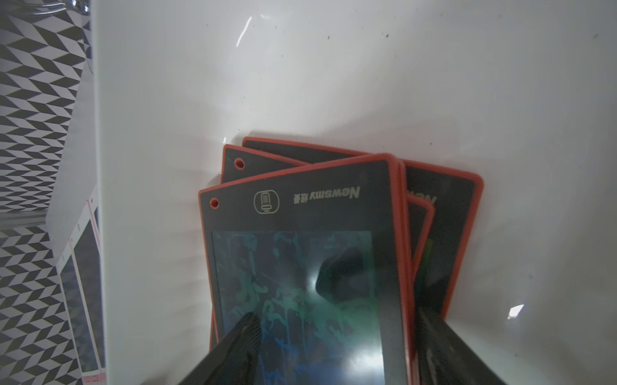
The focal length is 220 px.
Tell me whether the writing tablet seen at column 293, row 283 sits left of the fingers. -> Yes
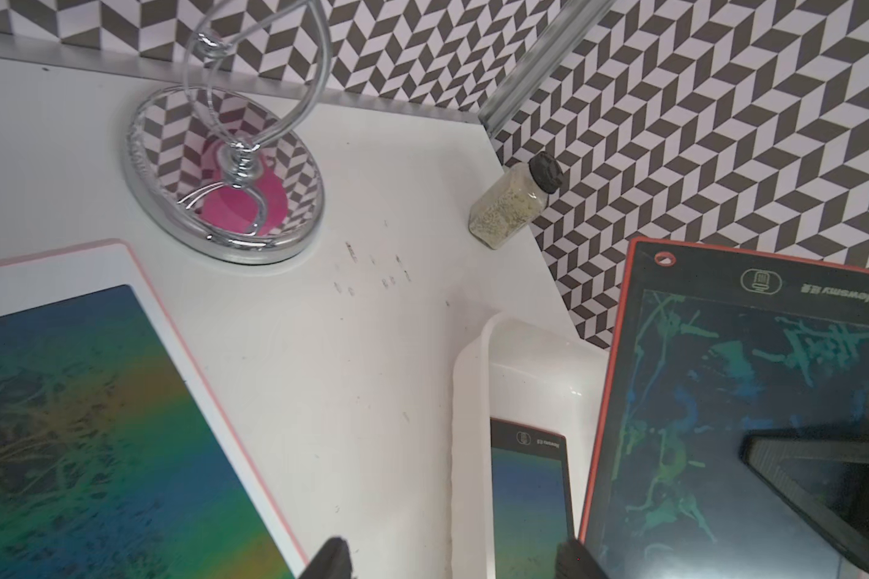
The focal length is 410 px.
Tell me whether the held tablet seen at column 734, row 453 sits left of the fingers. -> No
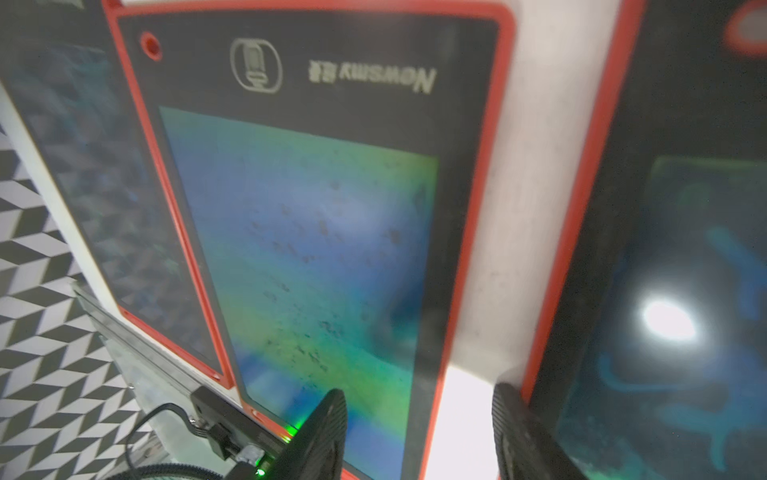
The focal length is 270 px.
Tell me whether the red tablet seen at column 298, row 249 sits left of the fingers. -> Yes
